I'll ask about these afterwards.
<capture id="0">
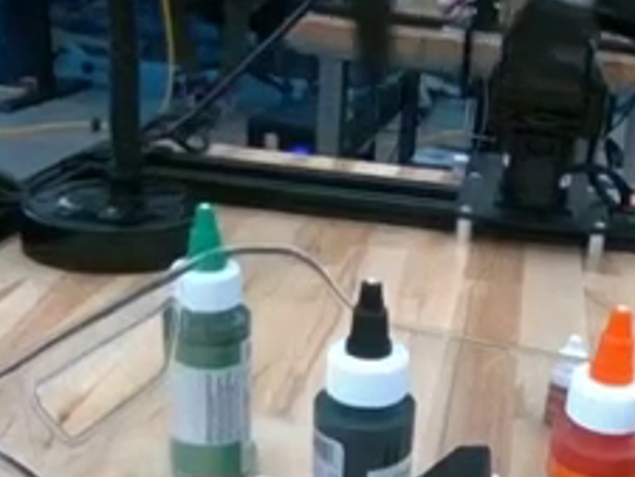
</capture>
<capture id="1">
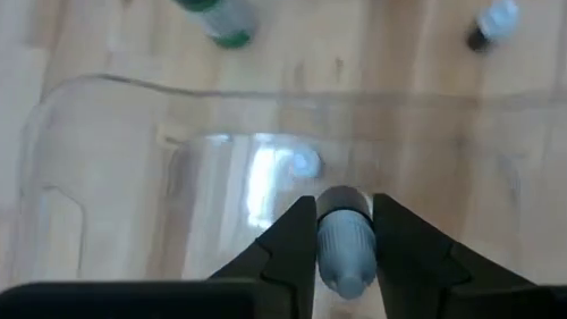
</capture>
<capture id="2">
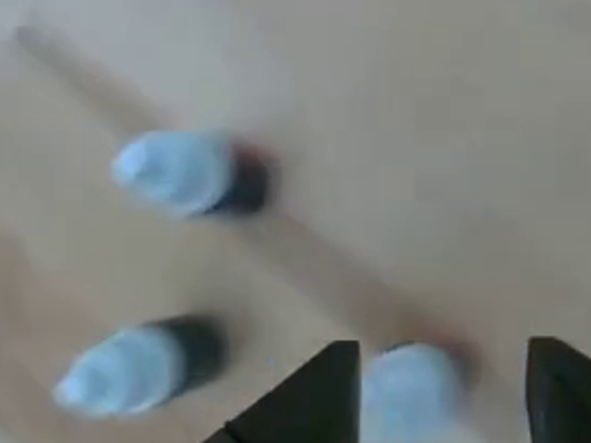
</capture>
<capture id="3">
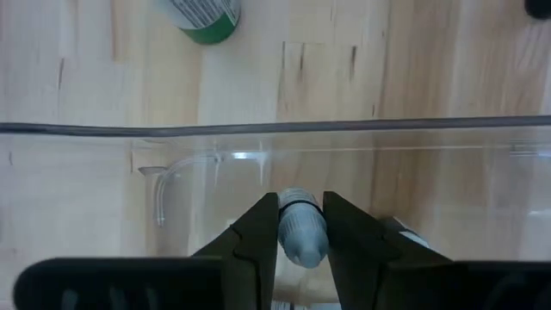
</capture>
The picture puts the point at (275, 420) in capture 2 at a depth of 77 mm.
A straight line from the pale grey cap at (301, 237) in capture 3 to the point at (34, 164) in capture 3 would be 179 mm long.
